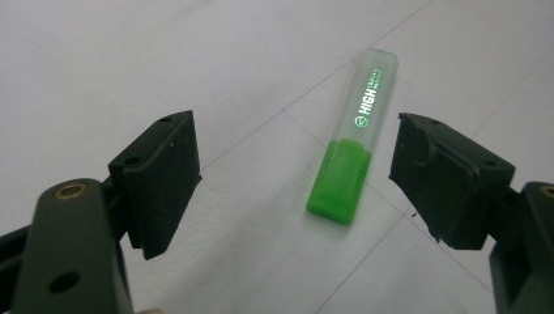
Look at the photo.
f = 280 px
Estimate the distance from the camera to the green highlighter at <354, 140>.
(1) 38.1 centimetres
(2) 10.0 centimetres
(3) 24.4 centimetres
(4) 15.7 centimetres
(4) 15.7 centimetres
Let me know whether the green highlighter at <354, 140> exceeds 6 centimetres in width.
(1) Yes
(2) No
(2) No
